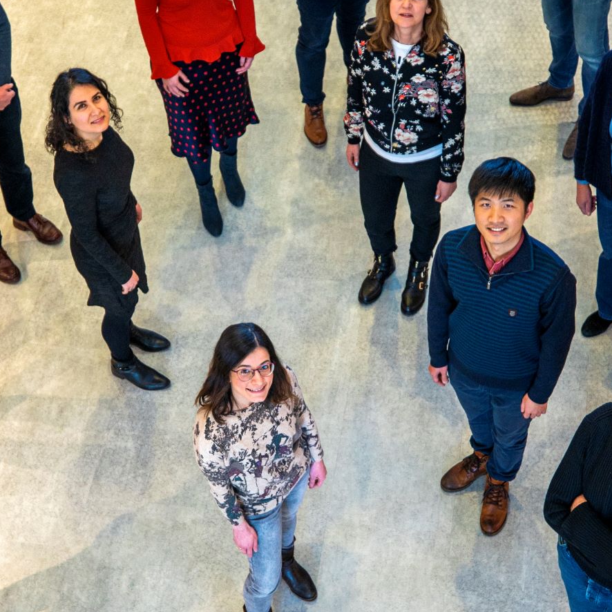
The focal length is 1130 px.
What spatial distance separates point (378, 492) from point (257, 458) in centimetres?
120

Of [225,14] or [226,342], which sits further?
[225,14]

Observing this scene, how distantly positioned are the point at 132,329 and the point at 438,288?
1664 mm

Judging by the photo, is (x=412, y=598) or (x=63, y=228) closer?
(x=412, y=598)

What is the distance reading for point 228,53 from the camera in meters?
4.88

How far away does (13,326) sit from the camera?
5200 mm

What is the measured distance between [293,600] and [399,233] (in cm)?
183

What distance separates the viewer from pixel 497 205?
11.2 feet

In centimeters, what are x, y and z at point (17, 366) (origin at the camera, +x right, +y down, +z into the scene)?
(-130, 27, 506)

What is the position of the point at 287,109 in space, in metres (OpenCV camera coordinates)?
(-0.10, -1.02, 5.83)

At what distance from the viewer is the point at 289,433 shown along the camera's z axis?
354cm

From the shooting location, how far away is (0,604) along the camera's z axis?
4.42 meters

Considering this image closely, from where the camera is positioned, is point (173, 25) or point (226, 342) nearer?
point (226, 342)

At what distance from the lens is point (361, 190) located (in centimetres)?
471

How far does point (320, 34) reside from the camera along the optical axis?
530 cm

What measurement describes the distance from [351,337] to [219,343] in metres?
1.81

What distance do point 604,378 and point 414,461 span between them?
2.91ft

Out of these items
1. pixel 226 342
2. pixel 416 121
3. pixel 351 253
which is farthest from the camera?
pixel 351 253

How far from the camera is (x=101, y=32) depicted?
6.17m

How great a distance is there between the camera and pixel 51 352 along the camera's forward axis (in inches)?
201

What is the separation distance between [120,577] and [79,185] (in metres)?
1.55

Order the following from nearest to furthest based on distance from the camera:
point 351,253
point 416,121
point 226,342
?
point 226,342 < point 416,121 < point 351,253

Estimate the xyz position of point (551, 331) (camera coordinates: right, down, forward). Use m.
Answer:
(0.79, 0.08, 3.71)
